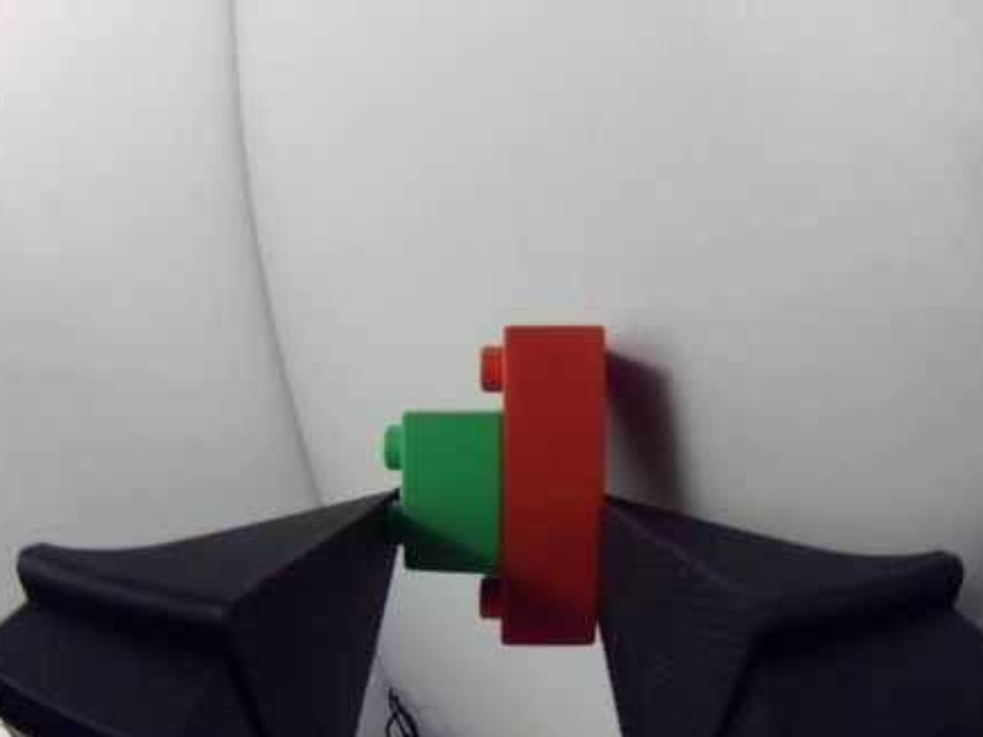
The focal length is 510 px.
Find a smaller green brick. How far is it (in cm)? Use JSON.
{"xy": [444, 444], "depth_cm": 9.1}
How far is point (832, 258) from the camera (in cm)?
6.7
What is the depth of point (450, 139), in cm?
15.3
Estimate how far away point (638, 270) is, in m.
0.104
